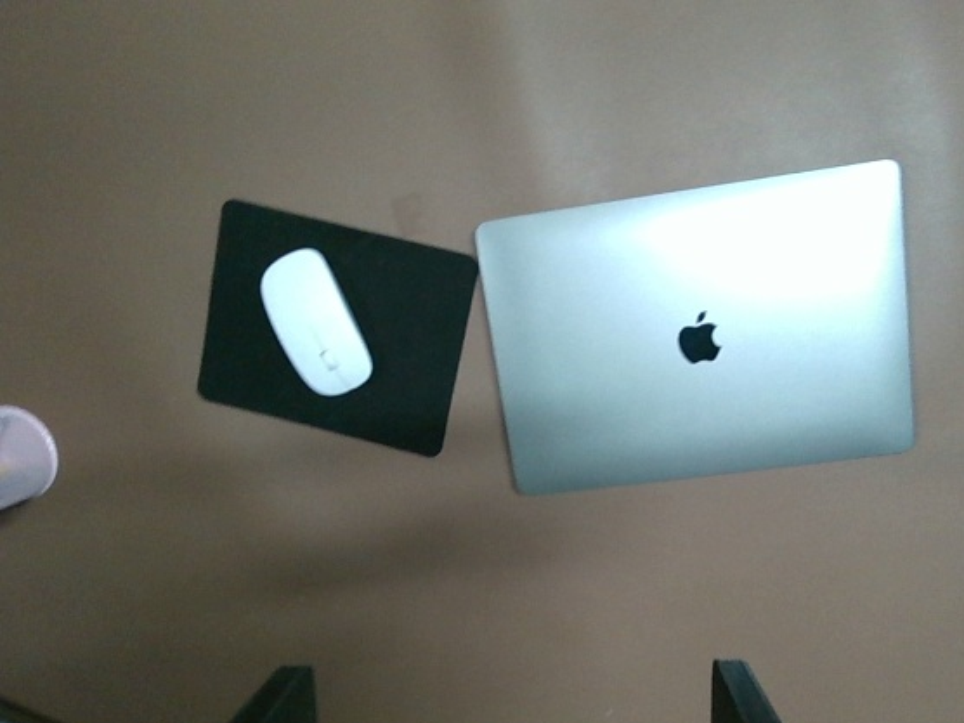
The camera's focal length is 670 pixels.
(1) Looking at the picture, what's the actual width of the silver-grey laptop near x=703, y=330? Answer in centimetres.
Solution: It's about 20.9 centimetres across.
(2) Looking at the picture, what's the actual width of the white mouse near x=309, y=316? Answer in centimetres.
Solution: It's about 5.9 centimetres across.
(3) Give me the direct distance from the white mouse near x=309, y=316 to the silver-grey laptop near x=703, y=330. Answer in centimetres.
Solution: I'd say 29.4 centimetres.
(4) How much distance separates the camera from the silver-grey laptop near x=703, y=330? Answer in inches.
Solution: About 19.5 inches from the camera.
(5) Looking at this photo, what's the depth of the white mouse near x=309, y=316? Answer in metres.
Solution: 0.503 metres.
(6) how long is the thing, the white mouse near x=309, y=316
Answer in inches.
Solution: Best guess, 4.3 inches.
